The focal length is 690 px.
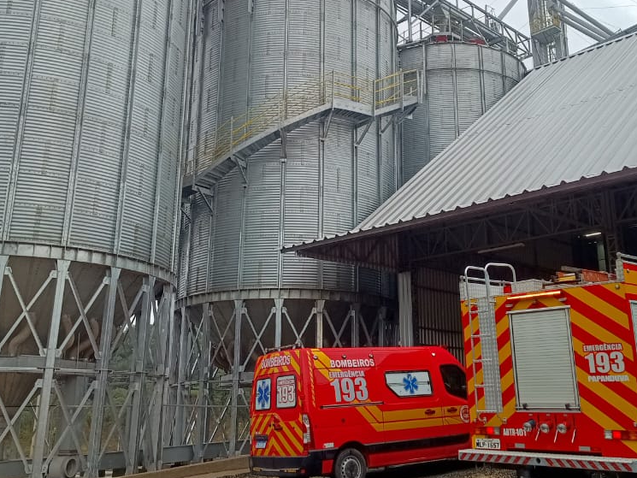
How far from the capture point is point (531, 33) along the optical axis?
41.6 meters

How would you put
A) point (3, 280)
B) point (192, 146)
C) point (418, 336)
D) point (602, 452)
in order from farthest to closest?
point (192, 146)
point (418, 336)
point (3, 280)
point (602, 452)

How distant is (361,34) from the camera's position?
27.9 m

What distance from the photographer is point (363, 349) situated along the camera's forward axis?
1501 cm

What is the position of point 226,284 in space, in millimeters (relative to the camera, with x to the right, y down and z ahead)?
(-3180, 1543, 24597)

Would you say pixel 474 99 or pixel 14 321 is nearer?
pixel 14 321

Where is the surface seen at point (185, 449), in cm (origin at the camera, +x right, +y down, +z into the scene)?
(-396, 626, 2167)

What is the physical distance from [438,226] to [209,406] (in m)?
10.1

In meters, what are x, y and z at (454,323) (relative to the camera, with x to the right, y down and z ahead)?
(5.12, 3.15, 26.08)

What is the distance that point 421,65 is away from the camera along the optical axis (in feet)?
109

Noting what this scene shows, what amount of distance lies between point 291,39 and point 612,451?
20.9 metres

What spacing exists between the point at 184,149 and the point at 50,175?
6.83 m

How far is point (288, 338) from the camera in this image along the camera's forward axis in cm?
2456

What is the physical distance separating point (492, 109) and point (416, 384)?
601 inches

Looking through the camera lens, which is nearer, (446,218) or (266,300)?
(446,218)

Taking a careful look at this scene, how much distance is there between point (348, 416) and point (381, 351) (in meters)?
1.72

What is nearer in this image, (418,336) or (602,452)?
(602,452)

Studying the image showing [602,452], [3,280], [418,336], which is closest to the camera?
[602,452]

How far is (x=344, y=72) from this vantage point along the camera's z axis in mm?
26906

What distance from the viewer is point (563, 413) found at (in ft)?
31.2

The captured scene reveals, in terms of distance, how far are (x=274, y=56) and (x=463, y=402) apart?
15.6m

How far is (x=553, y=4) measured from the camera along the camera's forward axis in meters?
42.0

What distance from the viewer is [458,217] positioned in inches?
729
